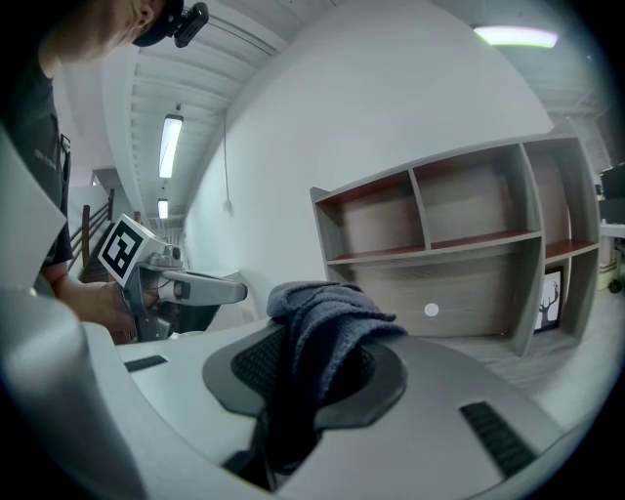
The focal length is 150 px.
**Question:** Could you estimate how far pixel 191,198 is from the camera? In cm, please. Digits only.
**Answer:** 258.3

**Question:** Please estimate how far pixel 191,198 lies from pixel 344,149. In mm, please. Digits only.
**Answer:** 3408

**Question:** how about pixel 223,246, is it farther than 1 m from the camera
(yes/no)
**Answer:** Yes

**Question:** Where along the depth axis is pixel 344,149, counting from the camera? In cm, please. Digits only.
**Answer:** 54.3

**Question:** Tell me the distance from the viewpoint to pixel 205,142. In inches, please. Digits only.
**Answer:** 66.9

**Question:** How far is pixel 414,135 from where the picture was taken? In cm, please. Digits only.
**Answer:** 37.1

